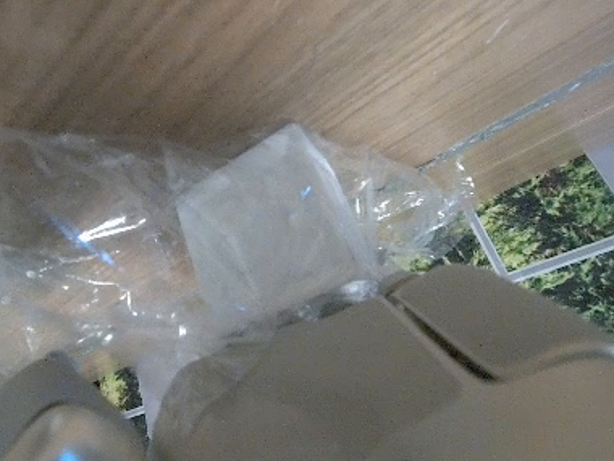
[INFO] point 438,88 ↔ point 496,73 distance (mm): 29
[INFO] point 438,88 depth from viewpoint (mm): 151
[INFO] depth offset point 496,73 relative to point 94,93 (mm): 91
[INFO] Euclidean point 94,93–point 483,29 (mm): 118
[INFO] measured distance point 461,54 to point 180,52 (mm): 100
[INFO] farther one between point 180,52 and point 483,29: point 483,29
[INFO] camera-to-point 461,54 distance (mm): 136
